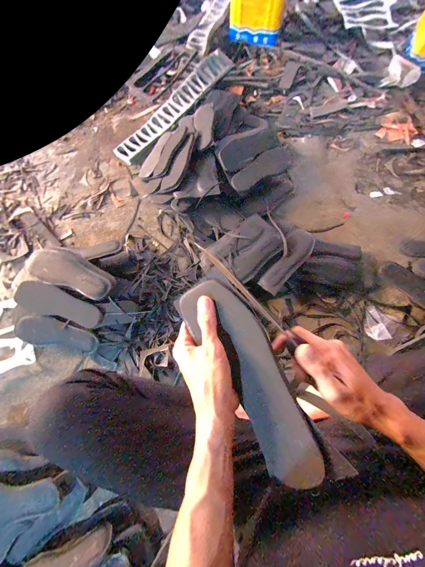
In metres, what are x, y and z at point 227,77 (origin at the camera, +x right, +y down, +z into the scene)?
(0.066, -0.885, 0.924)

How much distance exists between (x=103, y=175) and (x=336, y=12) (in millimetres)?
1370

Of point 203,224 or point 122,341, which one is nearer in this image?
point 122,341

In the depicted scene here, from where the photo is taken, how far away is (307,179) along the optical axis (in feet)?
2.83

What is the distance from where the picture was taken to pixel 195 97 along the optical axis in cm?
92.0

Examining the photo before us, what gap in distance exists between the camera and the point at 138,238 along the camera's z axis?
0.77 m

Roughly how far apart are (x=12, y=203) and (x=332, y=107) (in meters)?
1.40

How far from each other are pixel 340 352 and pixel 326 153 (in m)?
0.91

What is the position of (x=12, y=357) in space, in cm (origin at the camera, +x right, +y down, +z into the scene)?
(-59.2, 21.8, 63.7)

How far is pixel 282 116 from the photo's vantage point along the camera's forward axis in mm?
929

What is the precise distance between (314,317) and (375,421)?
0.44m

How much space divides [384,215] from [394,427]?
820mm

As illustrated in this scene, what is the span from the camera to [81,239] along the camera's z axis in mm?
757

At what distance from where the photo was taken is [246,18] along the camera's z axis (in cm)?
93.5

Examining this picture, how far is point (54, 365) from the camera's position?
629mm

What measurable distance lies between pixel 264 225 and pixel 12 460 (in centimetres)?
93.2

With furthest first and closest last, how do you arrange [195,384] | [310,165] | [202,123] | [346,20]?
[346,20]
[310,165]
[202,123]
[195,384]

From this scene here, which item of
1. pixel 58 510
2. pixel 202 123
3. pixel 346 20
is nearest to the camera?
pixel 58 510

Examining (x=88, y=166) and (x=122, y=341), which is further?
(x=88, y=166)

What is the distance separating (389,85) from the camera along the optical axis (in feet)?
3.04

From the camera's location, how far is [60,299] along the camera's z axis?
604 mm

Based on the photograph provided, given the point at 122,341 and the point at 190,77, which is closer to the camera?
the point at 122,341

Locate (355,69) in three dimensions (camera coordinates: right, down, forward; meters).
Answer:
(0.616, -0.921, 0.928)
